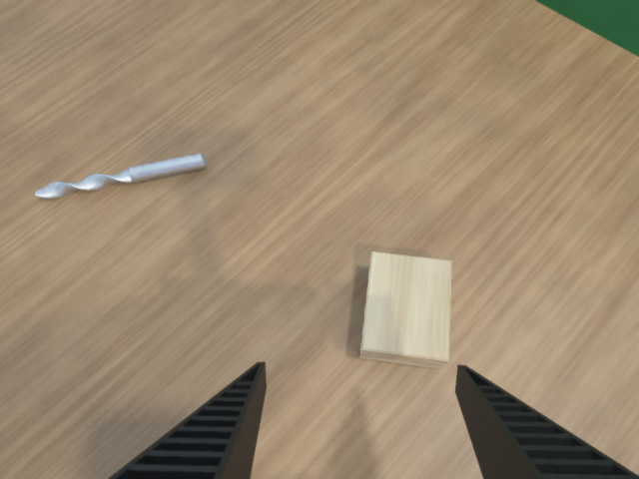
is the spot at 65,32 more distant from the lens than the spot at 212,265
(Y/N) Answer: Y
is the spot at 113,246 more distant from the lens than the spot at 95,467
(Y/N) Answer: Y
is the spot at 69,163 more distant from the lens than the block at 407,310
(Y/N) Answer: Y
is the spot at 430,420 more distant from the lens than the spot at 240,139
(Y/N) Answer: N
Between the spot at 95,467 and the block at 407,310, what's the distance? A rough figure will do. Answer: 7 in
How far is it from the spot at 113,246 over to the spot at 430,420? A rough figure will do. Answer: 9 in
